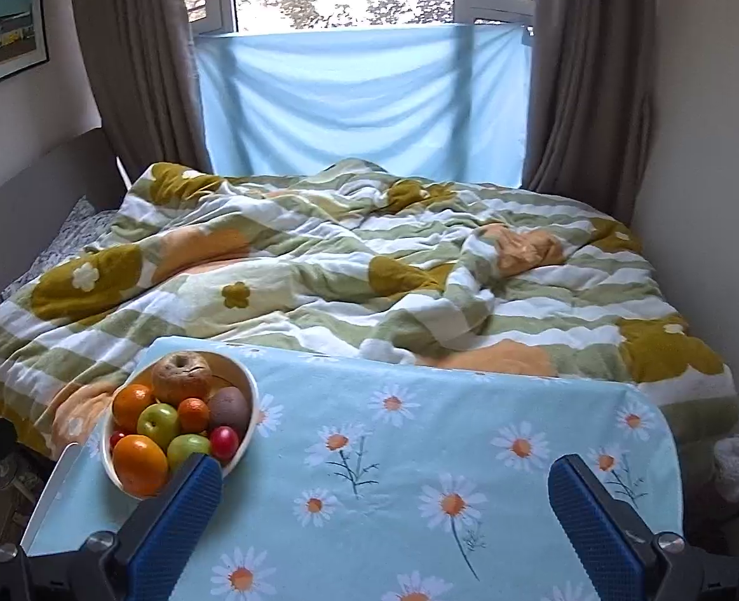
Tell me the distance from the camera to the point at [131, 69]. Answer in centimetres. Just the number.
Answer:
111.8
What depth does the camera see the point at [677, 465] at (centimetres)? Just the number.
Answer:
28.2
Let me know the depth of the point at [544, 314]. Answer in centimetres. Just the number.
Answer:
78.5
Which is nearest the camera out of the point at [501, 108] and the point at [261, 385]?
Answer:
point at [261, 385]
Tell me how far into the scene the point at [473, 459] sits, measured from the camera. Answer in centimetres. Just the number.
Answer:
35.3
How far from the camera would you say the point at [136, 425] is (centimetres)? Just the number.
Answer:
35.6
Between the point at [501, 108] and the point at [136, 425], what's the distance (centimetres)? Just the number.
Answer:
154.4
